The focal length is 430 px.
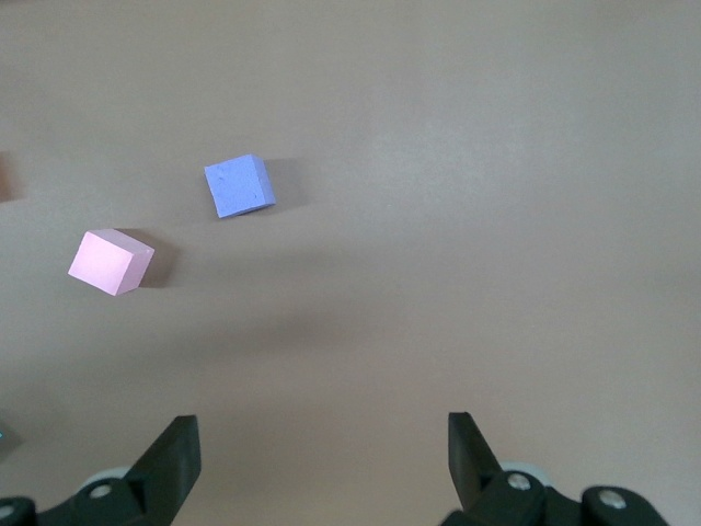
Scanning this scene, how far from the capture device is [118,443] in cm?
60.7

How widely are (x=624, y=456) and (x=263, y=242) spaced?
592 millimetres

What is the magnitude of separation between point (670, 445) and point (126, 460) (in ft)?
2.560

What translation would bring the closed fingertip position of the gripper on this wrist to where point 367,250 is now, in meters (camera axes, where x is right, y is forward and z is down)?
(0.030, 0.402, -0.079)

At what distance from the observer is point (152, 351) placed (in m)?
0.588

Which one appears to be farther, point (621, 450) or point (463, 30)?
point (621, 450)

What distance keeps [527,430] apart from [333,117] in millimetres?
505

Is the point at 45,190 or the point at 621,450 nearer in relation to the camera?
the point at 45,190

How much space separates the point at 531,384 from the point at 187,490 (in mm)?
550

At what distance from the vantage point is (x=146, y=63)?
1.765 ft

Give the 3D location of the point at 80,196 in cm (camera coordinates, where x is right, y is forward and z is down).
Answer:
(-36.4, 56.1, -9.1)

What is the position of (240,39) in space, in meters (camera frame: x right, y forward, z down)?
(-0.143, 0.533, -0.285)

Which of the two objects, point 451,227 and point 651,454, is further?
point 651,454

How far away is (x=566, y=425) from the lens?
594 millimetres

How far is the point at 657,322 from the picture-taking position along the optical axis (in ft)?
1.879

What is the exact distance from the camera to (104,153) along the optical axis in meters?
0.554

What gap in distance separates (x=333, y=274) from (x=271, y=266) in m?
0.084

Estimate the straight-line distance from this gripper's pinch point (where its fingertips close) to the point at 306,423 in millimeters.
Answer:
469

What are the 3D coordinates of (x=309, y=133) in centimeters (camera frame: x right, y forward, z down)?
(-5.6, 54.7, -17.0)

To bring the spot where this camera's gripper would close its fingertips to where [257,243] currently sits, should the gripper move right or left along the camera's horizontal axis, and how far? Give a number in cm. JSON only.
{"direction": "left", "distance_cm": 11.6}

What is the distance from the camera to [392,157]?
1.803 ft

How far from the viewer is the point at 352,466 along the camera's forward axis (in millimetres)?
607

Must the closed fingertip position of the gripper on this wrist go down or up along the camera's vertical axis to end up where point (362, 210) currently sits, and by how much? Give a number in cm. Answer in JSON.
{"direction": "up", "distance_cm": 13.1}

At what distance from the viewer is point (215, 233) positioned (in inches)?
22.26

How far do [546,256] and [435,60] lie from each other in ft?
0.960
